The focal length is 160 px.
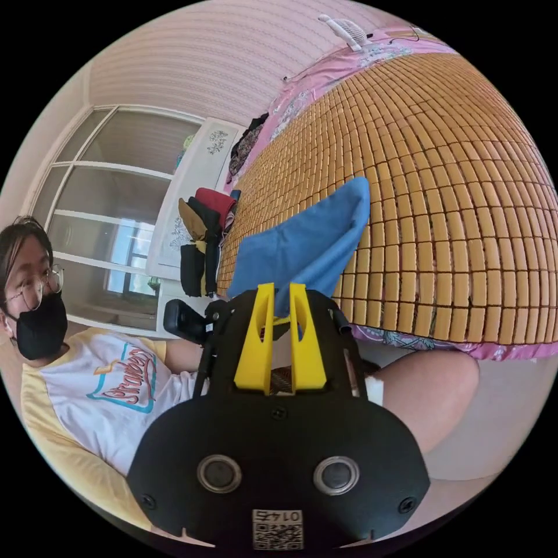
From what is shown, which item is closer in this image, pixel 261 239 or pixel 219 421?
pixel 219 421

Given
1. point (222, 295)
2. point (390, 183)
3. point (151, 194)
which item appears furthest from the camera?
point (151, 194)

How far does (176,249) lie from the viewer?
127.2 centimetres

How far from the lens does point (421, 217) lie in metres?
0.164

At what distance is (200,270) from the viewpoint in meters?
0.949

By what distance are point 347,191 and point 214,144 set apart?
1918 mm

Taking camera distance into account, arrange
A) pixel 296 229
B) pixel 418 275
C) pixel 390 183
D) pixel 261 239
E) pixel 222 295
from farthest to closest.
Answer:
pixel 222 295 > pixel 261 239 > pixel 296 229 > pixel 390 183 > pixel 418 275

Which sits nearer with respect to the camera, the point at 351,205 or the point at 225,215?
the point at 351,205

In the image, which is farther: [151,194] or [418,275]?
[151,194]

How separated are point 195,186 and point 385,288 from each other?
1.743m

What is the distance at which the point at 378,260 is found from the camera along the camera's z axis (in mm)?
216

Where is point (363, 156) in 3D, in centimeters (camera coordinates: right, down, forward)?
(17.0, -26.2, 24.7)

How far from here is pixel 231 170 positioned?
124.3cm

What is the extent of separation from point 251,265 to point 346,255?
13.37 inches

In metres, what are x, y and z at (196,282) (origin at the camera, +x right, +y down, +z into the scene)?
(-0.533, -0.013, 0.949)

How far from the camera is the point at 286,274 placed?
38.8 cm

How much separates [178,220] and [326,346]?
163.1 cm

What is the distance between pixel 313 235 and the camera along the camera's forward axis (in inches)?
13.27

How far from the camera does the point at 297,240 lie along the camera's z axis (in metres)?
0.374

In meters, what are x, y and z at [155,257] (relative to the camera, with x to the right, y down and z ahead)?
(-1.102, -0.243, 1.178)

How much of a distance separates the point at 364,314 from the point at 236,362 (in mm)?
214

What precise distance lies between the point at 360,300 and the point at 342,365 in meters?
0.195

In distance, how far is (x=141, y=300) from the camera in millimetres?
1287
